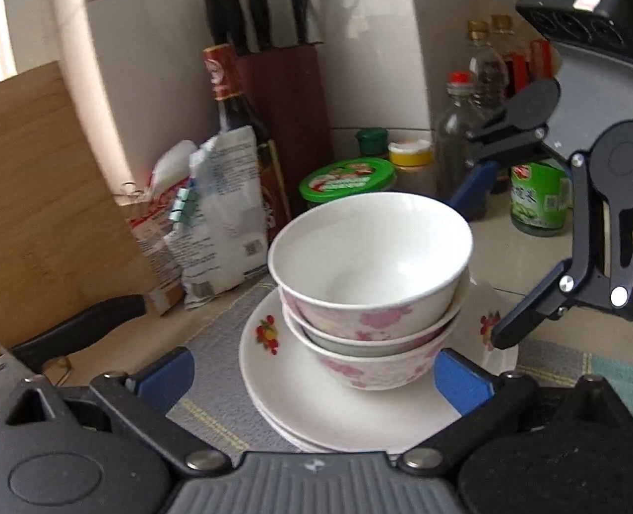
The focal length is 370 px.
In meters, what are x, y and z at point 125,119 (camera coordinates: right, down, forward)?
(-0.213, -0.154, 0.355)

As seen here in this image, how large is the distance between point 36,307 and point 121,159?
0.204 metres

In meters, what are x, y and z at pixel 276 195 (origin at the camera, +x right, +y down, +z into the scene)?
(-0.044, -0.067, 0.401)

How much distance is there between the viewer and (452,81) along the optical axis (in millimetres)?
353

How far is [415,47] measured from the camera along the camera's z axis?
362 mm

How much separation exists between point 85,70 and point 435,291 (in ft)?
1.400

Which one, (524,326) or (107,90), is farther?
(107,90)

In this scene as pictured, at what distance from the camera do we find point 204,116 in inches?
16.82

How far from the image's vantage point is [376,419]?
201mm

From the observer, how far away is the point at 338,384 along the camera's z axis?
0.233 m

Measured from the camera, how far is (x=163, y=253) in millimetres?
354

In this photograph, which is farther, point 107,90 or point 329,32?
point 329,32

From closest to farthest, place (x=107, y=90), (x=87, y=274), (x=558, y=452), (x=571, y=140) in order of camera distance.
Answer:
(x=558, y=452) < (x=571, y=140) < (x=87, y=274) < (x=107, y=90)

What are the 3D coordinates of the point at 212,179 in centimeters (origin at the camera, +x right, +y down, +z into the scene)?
(-10.1, -7.5, 34.4)

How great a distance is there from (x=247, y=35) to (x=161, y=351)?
1.284 ft

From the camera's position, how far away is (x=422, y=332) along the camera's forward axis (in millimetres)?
167

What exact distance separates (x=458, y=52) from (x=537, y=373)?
15.72 inches

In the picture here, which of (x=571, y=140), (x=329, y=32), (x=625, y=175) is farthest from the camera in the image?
(x=329, y=32)

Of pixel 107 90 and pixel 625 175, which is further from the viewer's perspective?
pixel 107 90

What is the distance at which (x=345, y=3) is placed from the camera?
1.233 feet

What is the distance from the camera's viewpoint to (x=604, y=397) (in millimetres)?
65

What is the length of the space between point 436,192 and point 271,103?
217 millimetres

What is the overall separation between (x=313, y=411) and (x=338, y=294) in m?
0.073
